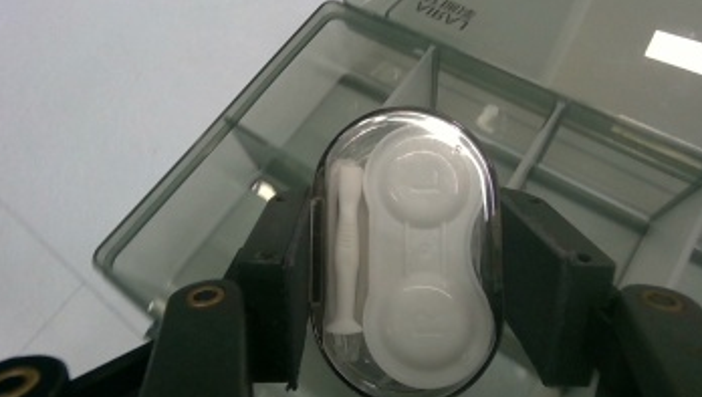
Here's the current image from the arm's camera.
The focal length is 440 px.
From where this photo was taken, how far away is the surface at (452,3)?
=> The surface at (452,3) has a depth from the camera of 20.5 cm.
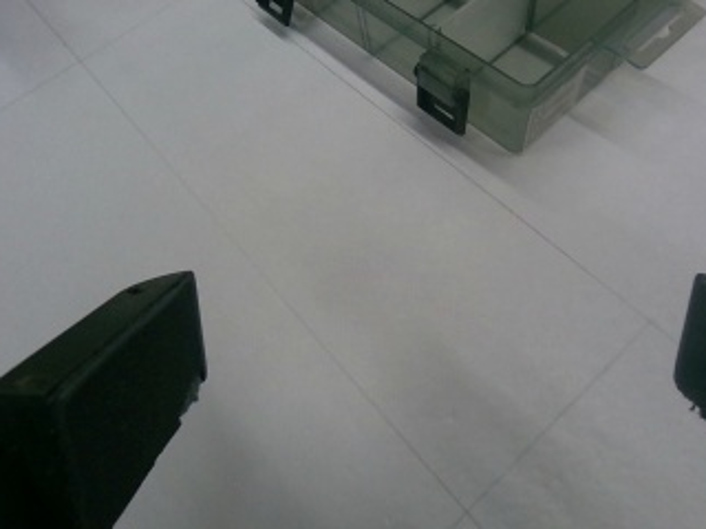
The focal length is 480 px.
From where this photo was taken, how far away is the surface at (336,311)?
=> The surface at (336,311) has a depth from the camera of 18.9 cm.
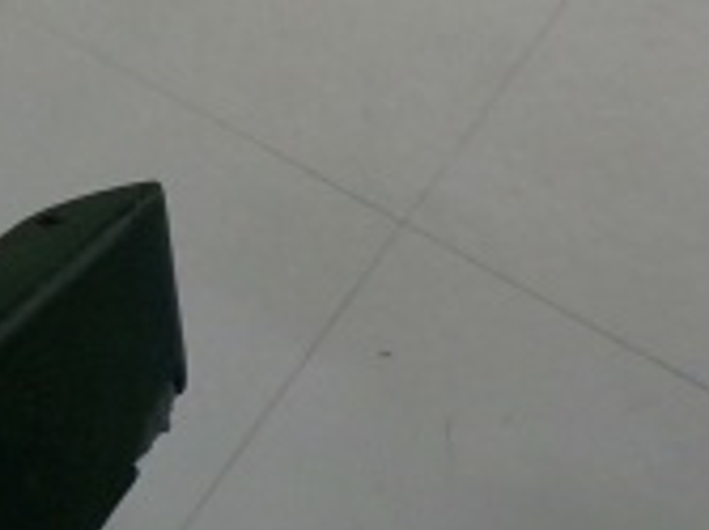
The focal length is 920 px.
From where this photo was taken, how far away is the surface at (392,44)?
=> The surface at (392,44) has a depth from the camera of 22.4 cm.
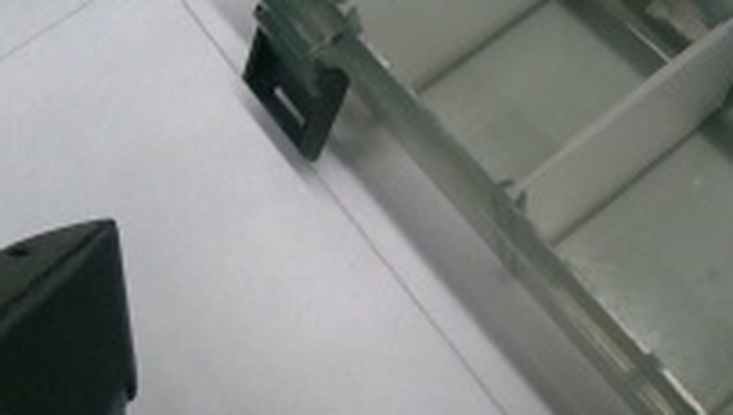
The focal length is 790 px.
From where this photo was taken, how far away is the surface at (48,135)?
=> The surface at (48,135) has a depth from the camera of 19.9 cm.
